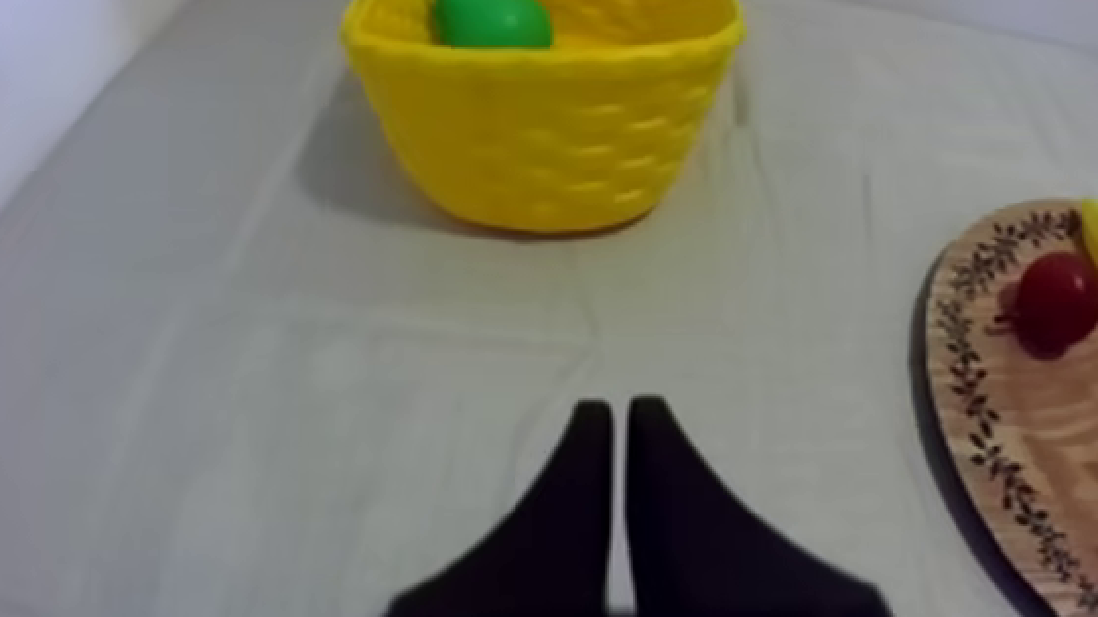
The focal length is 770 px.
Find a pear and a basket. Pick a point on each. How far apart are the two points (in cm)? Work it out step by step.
Pear: pixel (485, 12), depth ≈ 44.1 cm
Basket: pixel (547, 125), depth ≈ 34.1 cm
Difference in the image plane ≈ 10.7 cm
Depth difference = 44.1 − 34.1 = 10.0 cm
Straight-line distance = √(difference in the image plane² + depth difference²) = √(10.7² + 10.0²) = 14.6 cm
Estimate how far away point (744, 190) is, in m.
0.445
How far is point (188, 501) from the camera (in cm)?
29.0
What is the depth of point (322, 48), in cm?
53.8
